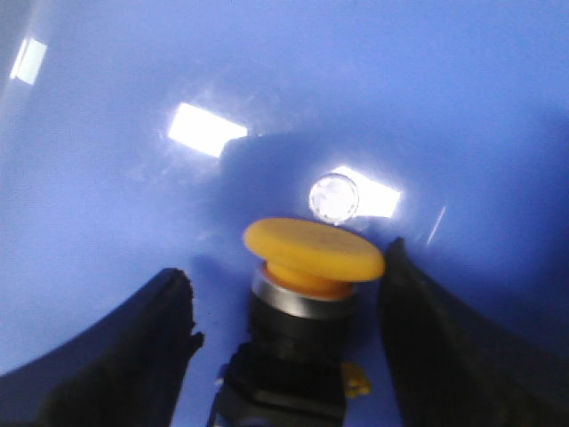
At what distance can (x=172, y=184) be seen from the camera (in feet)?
0.44

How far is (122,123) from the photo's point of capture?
13.3 centimetres

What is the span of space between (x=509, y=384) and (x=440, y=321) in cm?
2.2

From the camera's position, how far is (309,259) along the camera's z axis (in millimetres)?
108

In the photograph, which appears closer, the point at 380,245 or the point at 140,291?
the point at 140,291

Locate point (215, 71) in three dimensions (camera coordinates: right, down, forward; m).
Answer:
(-0.021, -0.037, 0.132)

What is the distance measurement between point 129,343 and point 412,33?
11.2 centimetres

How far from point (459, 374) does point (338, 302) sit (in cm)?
3.3

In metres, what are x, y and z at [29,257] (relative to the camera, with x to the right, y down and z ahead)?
(-0.079, 0.020, 0.137)

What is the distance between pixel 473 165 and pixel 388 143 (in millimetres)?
26

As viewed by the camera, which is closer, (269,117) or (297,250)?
(297,250)

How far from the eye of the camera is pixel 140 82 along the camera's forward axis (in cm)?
13.2

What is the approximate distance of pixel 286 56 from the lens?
0.432 ft

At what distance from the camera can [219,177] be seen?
13.4cm

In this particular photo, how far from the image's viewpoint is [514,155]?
5.23 inches

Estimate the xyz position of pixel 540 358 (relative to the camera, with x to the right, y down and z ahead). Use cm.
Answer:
(4.4, 2.9, 7.6)

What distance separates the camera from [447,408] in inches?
3.45

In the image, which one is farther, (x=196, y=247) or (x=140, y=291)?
(x=196, y=247)

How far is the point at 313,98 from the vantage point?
0.13 m

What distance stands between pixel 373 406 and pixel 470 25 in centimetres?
11.9

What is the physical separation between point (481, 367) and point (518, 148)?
0.260 feet
